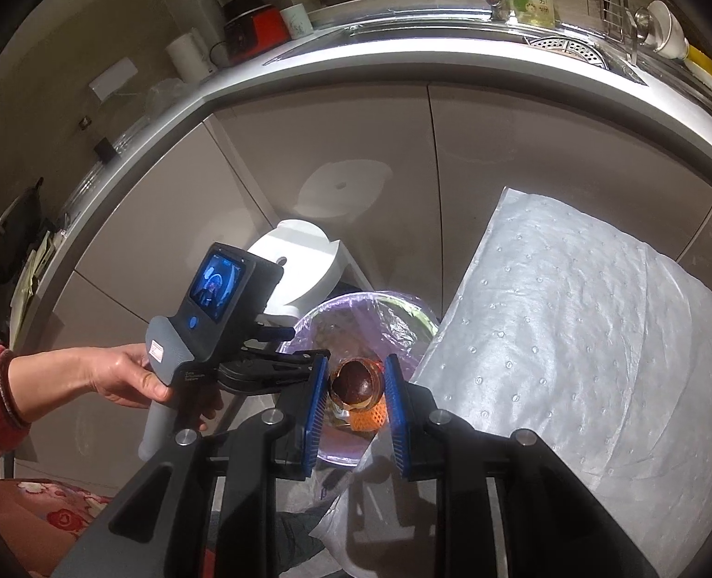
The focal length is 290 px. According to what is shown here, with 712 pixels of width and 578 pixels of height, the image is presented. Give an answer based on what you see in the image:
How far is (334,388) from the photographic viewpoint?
0.118 metres

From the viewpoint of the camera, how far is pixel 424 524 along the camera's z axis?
6.09 inches

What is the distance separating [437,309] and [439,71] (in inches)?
26.84

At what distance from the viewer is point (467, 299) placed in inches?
9.86

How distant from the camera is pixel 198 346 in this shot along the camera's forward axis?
178 mm

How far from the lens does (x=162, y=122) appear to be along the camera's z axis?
509mm

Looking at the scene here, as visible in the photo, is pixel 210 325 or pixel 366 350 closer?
pixel 210 325

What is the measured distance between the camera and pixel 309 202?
70.4cm

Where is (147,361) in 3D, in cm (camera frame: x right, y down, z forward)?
(-16.8, 5.8, 17.9)

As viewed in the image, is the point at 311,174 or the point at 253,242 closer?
the point at 311,174

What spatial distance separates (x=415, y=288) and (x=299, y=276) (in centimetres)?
33.5

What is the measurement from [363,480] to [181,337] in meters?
0.184

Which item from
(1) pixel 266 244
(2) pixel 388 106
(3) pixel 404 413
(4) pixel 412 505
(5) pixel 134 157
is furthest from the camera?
(1) pixel 266 244

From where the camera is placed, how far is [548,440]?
160mm

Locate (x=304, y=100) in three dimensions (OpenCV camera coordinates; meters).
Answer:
(-0.091, -0.331, 0.416)

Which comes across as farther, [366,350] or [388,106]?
[366,350]

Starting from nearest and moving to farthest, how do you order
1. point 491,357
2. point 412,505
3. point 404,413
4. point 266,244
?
point 404,413 < point 412,505 < point 491,357 < point 266,244

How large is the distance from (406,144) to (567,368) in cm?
38.2

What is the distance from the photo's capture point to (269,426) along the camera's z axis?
0.072m

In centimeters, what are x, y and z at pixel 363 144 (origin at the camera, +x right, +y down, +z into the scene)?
(1.4, -25.1, 44.9)

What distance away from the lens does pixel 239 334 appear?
19.2 centimetres

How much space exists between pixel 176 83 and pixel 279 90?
63.6 cm

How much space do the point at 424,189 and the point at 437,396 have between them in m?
0.374
